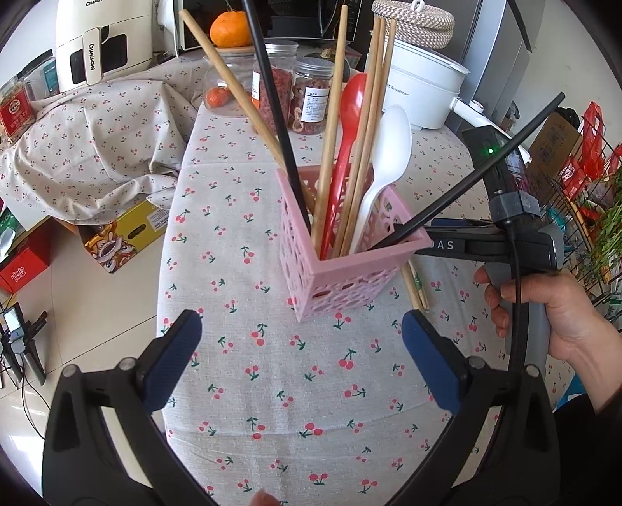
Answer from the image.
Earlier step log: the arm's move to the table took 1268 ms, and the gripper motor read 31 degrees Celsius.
1. The spot at column 179, row 400 closer than the spot at column 455, row 297?
yep
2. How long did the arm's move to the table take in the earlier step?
The arm's move to the table took 1268 ms.
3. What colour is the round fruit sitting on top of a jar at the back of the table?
Orange
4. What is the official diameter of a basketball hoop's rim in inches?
A basketball hoop's rim is 18 inches in diameter.
5. From where this photo was taken, how far away is the spot at column 186, row 355? A rough figure will do.
Estimated at 0.09 meters.
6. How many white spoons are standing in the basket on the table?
There is one white spoon in the basket.
7. What's the camera depth reading for the white spoon near column 388, row 155? A rough figure will do.
It's about 0.14 meters away.
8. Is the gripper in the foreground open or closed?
Wide open
9. Quick one: how much further out is the spot at column 420, row 159 than the red spoon near column 350, row 129? A rough figure will do.
Depth difference is 0.22 meters.
